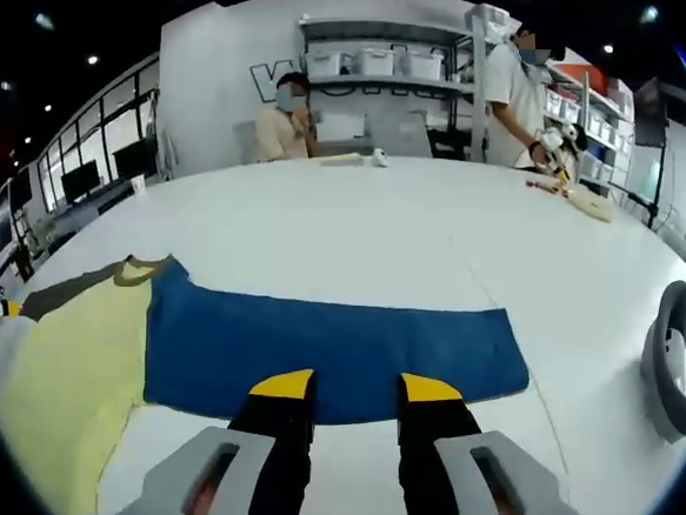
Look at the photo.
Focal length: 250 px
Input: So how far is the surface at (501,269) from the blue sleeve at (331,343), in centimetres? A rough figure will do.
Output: 23 centimetres
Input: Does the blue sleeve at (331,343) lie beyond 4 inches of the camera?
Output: yes
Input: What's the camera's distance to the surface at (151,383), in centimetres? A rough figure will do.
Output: 14 centimetres
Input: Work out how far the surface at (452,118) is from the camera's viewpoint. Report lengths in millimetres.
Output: 2204 millimetres
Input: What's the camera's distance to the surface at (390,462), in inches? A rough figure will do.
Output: 4 inches
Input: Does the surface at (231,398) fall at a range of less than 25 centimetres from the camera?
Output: yes
